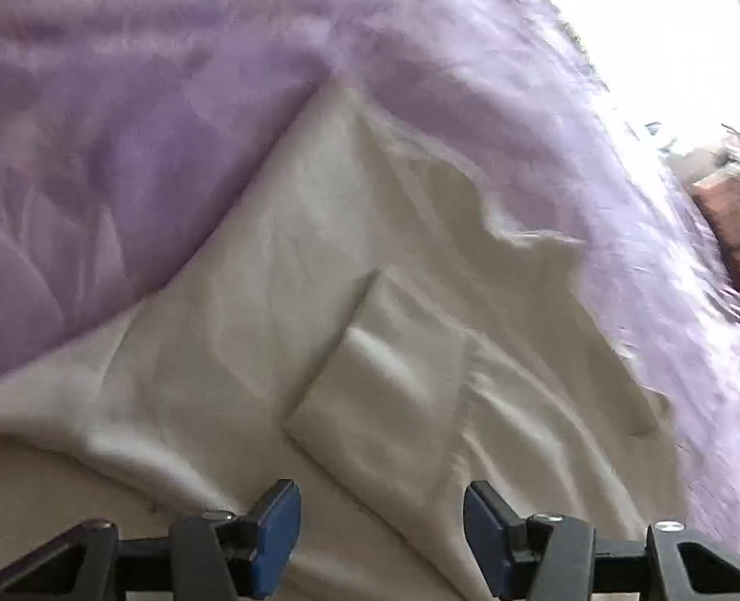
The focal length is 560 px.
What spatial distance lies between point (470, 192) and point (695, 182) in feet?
6.331

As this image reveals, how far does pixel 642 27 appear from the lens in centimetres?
214.1

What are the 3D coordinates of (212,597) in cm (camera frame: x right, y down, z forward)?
(-2.3, 4.1, 6.9)

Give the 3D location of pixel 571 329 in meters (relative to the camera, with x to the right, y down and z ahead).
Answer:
(0.115, 0.015, 0.304)

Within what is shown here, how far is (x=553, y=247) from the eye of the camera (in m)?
0.319

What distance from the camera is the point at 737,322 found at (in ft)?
3.968

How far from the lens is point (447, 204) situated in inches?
10.59

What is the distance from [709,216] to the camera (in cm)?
171.2

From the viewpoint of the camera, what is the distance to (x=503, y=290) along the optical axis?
0.279 meters

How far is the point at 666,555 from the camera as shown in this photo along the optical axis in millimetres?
74

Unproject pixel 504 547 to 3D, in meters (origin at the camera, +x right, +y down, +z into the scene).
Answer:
(0.026, 0.048, 0.098)

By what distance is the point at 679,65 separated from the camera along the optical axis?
82.43 inches

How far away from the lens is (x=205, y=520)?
0.095m
